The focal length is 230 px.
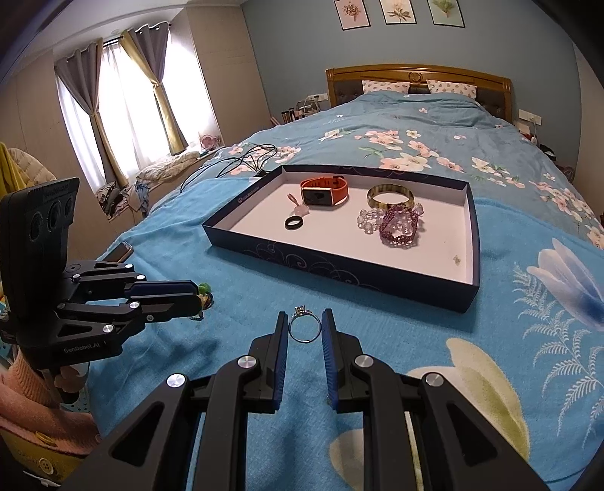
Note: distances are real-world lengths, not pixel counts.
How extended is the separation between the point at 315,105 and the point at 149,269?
8.459ft

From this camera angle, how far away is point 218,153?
3.550 ft

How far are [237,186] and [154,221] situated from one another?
18.8 cm

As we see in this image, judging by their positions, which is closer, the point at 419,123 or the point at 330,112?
the point at 419,123

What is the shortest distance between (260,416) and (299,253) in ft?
0.444

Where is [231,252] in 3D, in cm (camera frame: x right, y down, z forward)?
(-8.5, -1.1, 26.7)

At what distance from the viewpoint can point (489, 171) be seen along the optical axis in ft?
1.692

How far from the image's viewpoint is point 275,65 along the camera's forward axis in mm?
1993

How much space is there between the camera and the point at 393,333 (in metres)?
0.154

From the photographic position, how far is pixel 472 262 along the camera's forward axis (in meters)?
0.163

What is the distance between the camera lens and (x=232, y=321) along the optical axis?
0.628 feet

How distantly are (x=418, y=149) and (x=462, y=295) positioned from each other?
0.675m

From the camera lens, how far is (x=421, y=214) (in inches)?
8.80

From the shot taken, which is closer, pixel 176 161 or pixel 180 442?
pixel 180 442

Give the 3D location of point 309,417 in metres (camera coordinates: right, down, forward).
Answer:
(0.004, 0.098, 0.122)

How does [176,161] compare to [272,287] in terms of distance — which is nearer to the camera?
[272,287]

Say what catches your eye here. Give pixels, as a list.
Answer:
- silver ring (305, 328)

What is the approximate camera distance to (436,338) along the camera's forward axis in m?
0.141
